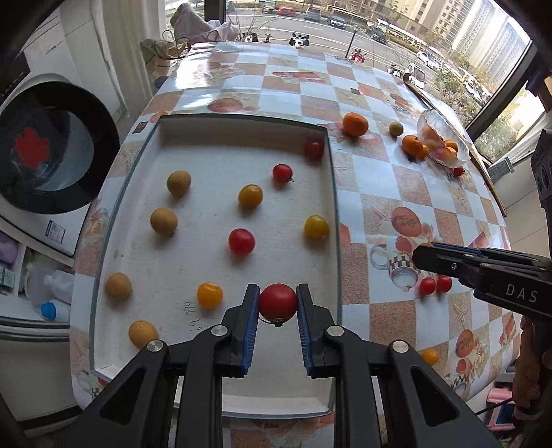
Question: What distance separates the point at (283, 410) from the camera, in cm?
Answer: 12.9

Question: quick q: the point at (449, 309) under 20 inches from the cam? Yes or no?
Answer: yes

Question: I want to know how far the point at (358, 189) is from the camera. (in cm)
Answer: 24.1

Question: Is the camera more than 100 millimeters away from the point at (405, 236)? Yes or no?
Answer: yes

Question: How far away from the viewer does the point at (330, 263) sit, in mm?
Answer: 184

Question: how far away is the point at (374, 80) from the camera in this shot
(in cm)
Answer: 37.2

